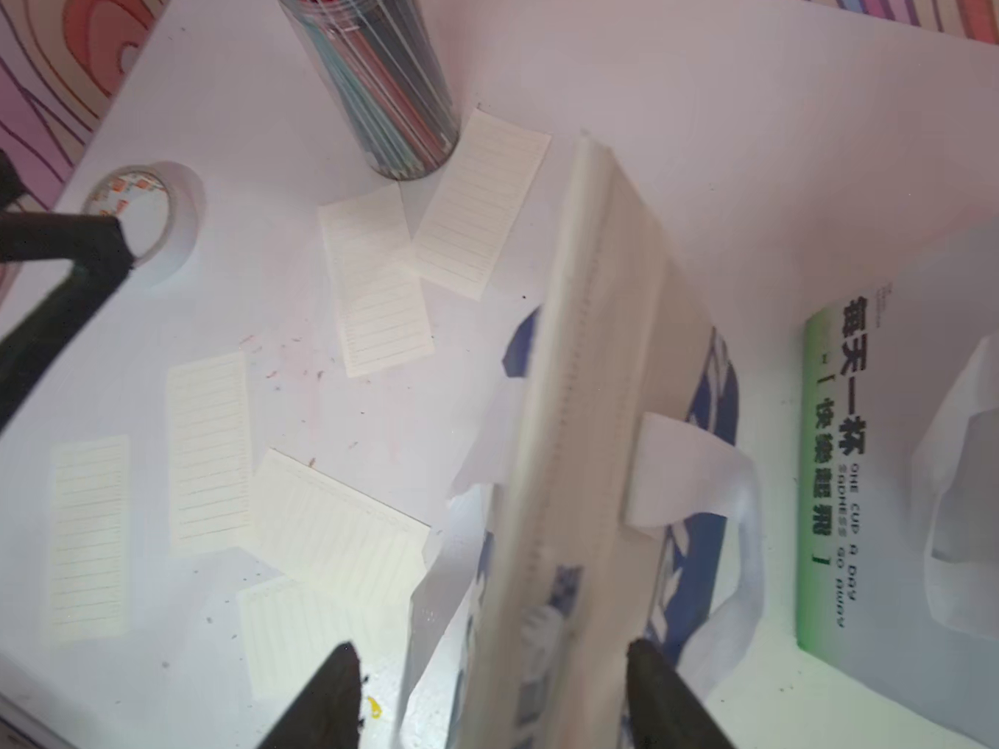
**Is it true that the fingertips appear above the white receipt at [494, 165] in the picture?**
No.

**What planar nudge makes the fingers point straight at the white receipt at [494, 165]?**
Adjust 7 millimeters left and 59 millimeters up.

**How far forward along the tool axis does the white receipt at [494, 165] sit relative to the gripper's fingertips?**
Roughly 375 millimeters.

